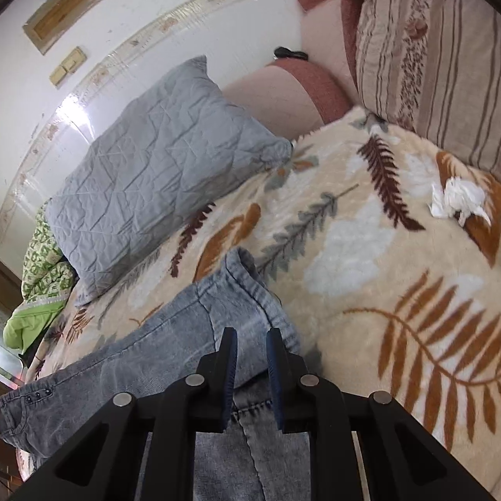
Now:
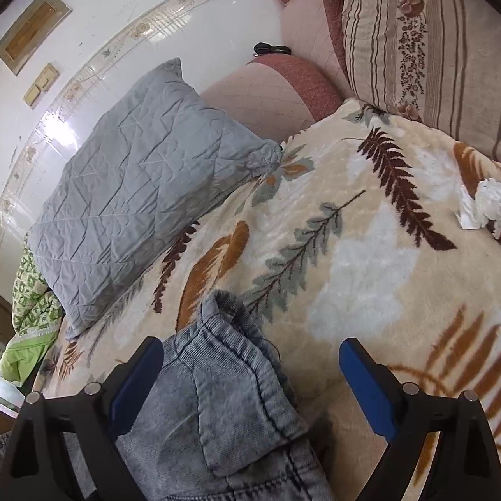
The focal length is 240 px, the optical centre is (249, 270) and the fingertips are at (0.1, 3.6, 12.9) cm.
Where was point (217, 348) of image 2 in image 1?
[235, 289]
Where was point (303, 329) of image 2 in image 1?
[300, 284]
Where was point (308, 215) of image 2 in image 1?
[310, 201]
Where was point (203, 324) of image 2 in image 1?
[226, 269]
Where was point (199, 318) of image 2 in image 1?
[223, 264]
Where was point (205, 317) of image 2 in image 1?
[229, 263]
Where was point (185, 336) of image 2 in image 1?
[208, 281]
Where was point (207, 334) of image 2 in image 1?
[229, 277]
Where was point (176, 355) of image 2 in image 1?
[197, 297]
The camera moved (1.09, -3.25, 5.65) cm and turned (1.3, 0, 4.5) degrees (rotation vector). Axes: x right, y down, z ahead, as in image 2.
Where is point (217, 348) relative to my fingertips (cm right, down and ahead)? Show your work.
Same point in image 1: (235, 289)
Lens distortion: too large to triangulate
Estimated depth ≈ 16.7 cm
Right of the camera ≈ -2.3 cm
Down from the camera ≈ 5.7 cm
Offset = (right, down, depth) - fingertips = (-2.3, 5.7, 16.7) - (0.1, 3.6, 12.9) = (-2.4, 2.1, 3.8) cm
Between the fingers? no
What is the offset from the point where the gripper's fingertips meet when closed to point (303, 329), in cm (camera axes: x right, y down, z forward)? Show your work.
Same point in image 1: (300, 284)
Lens distortion: small
Without the rotation = (300, 284) rotated by (-1.3, 0, -4.5) degrees = (301, 285)
Parallax in y = 285 - 329 = -44 px
Pixels from centre = 285 - 270 = 15 px
Depth = (focal length · move down - pixels from centre · move ahead) / parallax = (240 · (-3.25) - 15 · 5.65) / (-44) = (-780 - 84.75) / (-44) = -864.75 / (-44) = 19.7 cm
Right of the camera ≈ 4.6 cm
Down from the camera ≈ 5.0 cm
Offset = (right, down, depth) - fingertips = (4.6, 5.0, 19.7) - (0.1, 3.6, 12.9) = (4.5, 1.4, 6.8) cm
Between the fingers? no
